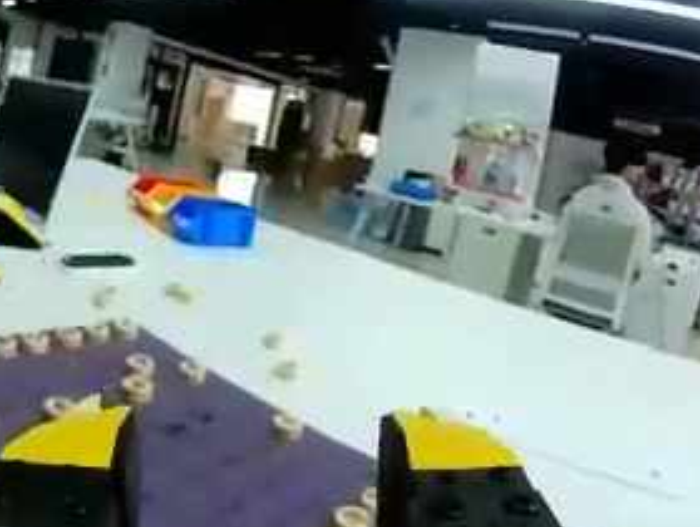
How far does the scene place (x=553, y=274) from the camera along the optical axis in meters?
2.70

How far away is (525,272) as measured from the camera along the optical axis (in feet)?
10.86

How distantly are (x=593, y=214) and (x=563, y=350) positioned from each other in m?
1.95

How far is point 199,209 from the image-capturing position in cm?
100.0

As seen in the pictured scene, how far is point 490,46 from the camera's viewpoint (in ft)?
13.45

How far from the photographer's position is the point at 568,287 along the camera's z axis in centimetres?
265.1

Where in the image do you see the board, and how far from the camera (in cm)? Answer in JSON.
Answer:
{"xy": [196, 480], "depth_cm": 35.7}

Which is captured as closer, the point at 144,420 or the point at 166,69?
the point at 144,420

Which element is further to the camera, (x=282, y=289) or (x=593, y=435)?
(x=282, y=289)

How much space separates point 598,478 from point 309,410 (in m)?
0.31

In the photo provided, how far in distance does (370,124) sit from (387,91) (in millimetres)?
420

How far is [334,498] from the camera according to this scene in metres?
0.38

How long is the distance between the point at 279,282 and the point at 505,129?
352.1 centimetres

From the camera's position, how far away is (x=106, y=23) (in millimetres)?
4707

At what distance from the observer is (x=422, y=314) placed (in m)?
0.92

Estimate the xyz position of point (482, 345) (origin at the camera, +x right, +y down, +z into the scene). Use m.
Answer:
(0.212, 0.133, 0.819)

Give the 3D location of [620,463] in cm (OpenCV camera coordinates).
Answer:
(30.6, 23.1, 50.6)

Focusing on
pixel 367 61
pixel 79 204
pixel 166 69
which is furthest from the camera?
pixel 367 61
